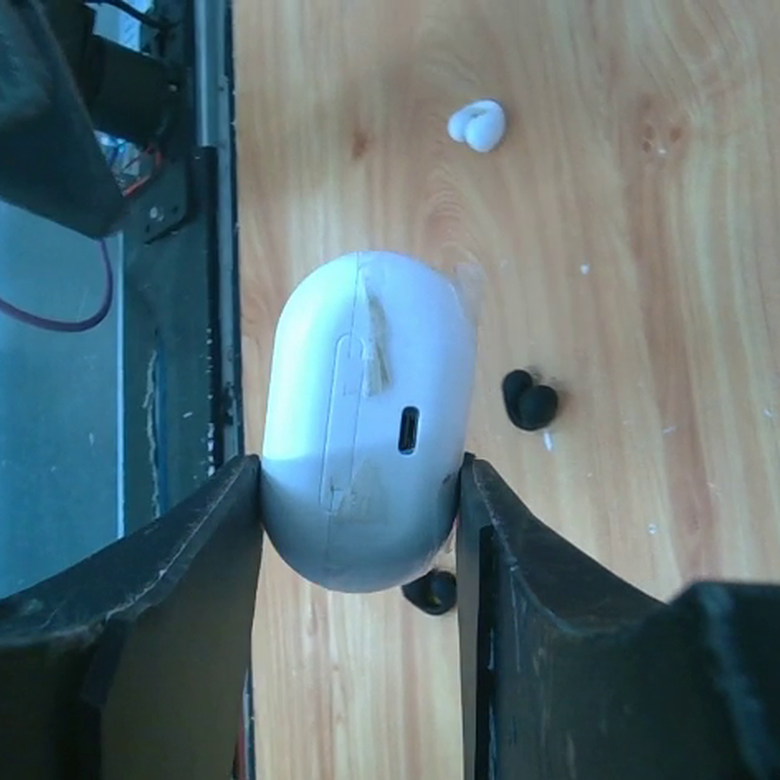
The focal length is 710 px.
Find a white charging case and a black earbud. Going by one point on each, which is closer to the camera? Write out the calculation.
White charging case: at (377, 334), depth ≈ 13.0 cm
Black earbud: at (527, 397), depth ≈ 28.7 cm
Compare the depths: 13.0 < 28.7
Closer: white charging case
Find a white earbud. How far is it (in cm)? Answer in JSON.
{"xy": [480, 123], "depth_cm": 31.4}
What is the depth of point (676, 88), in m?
0.263
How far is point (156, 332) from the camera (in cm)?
52.5
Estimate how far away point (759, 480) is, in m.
0.232
